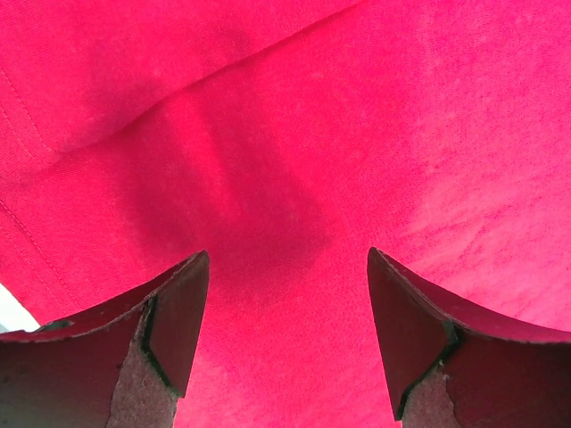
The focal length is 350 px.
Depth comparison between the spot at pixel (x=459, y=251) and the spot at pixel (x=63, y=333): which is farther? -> The spot at pixel (x=459, y=251).
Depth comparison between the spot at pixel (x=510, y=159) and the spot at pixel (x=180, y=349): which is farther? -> The spot at pixel (x=510, y=159).
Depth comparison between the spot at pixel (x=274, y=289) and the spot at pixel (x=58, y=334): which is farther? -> The spot at pixel (x=274, y=289).
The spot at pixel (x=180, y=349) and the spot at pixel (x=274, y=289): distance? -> Roughly 67 millimeters.
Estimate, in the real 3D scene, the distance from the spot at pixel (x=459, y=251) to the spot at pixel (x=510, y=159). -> Roughly 51 millimeters.
